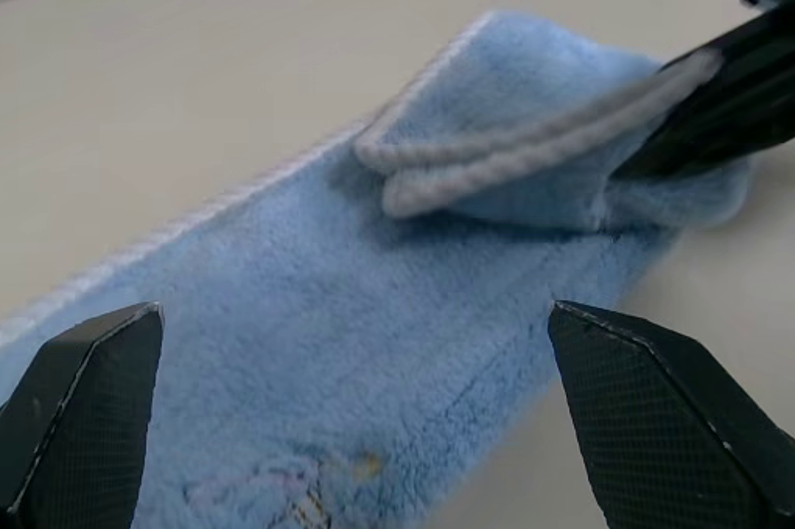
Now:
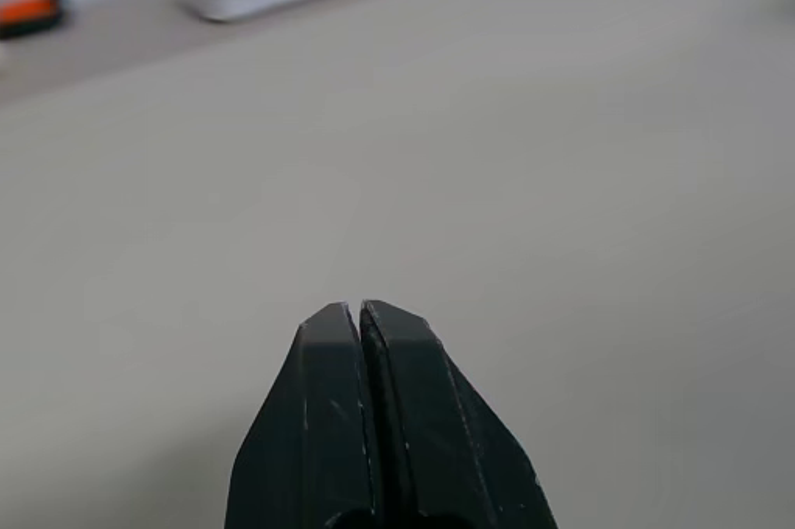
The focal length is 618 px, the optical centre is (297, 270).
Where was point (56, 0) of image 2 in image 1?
out of view
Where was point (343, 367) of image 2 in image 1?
on the gripper
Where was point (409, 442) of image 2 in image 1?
on the gripper
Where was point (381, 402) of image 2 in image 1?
on the gripper
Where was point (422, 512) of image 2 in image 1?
on the gripper
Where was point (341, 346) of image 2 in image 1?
on the gripper
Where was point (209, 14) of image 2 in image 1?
out of view
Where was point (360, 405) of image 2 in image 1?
on the gripper
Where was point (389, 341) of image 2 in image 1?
on the gripper
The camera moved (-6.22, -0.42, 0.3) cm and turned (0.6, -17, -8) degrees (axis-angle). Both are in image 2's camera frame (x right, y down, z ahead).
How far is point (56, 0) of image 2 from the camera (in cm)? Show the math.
Same point in image 1: out of view, so can't triangulate
Estimated depth ≈ 50.7 cm
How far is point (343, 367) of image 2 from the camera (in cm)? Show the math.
Same point in image 1: it moves with the camera, so can't triangulate
Estimated depth ≈ 7.5 cm
